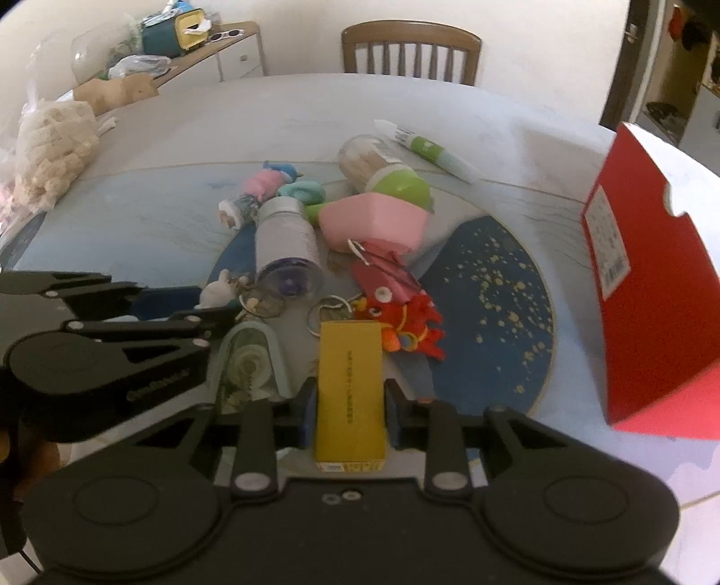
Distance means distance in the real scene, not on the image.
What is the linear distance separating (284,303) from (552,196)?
0.894 ft

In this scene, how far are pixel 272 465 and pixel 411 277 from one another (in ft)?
0.543

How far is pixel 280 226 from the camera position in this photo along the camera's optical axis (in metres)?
0.199

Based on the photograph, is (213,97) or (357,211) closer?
(357,211)

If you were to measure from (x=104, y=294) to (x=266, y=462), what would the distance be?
0.491ft

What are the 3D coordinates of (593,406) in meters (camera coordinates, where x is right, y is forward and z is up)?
(0.152, 0.165, -0.062)

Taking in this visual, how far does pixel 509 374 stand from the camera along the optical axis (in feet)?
0.598

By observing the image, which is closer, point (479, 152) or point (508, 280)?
point (508, 280)

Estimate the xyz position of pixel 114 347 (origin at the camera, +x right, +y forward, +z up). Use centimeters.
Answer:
(-8.7, 9.8, -1.4)

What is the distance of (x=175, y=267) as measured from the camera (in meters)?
0.240

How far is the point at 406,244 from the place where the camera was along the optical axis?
0.679 ft

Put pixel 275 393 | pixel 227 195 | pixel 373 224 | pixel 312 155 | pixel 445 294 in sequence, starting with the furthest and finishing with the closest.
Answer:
pixel 312 155, pixel 227 195, pixel 445 294, pixel 373 224, pixel 275 393

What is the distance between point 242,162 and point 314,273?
208 mm

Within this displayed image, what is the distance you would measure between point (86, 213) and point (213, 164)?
0.180 metres

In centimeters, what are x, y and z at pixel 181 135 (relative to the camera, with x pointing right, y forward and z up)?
(-24.2, 38.3, 24.4)

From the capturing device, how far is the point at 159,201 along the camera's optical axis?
0.295 metres

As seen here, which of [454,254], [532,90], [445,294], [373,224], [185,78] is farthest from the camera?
[532,90]

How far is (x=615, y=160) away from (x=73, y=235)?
548 millimetres

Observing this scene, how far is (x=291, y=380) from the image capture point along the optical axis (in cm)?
18.6

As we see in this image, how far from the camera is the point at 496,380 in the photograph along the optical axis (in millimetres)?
181

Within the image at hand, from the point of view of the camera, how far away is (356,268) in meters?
0.214

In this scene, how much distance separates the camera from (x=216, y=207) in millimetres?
279

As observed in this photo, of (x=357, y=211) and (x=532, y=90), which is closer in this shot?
(x=357, y=211)
